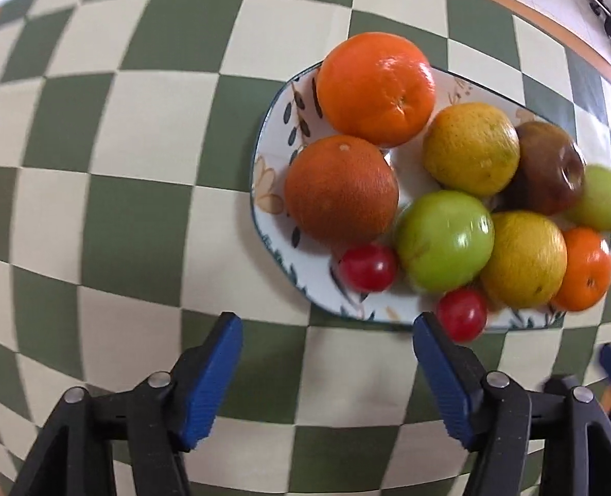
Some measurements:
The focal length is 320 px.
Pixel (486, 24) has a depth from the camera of 19.0 centimetres.
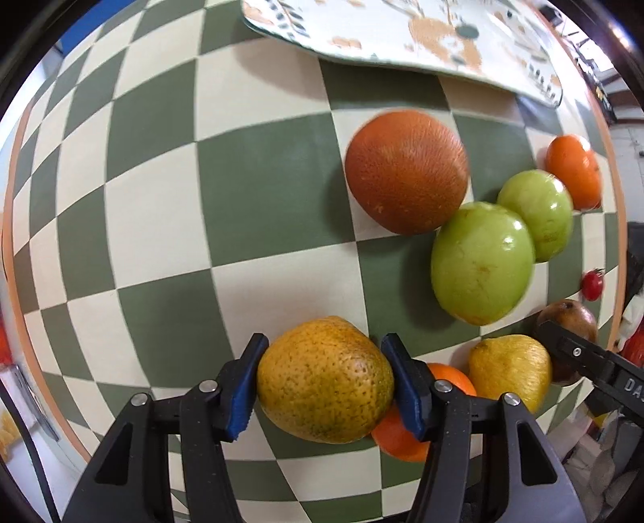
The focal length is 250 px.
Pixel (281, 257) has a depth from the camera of 14.0 centimetres.
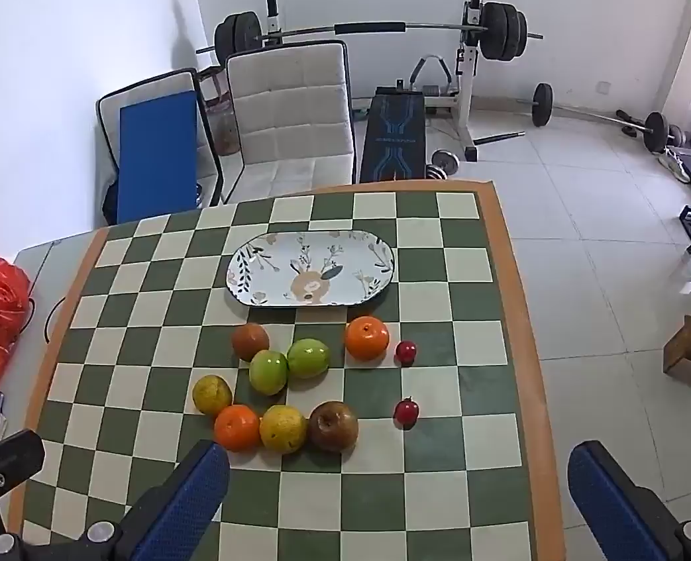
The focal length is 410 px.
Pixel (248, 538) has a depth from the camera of 42.7 centimetres.
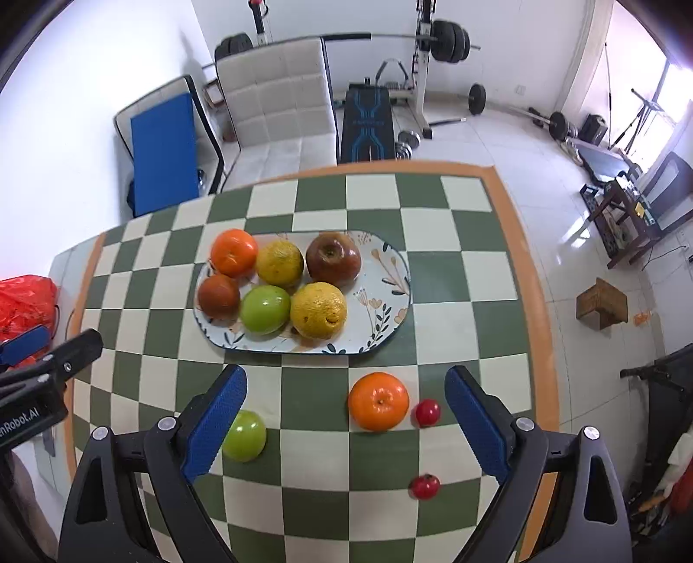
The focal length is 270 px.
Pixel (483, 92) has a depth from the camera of 138.9 centimetres.
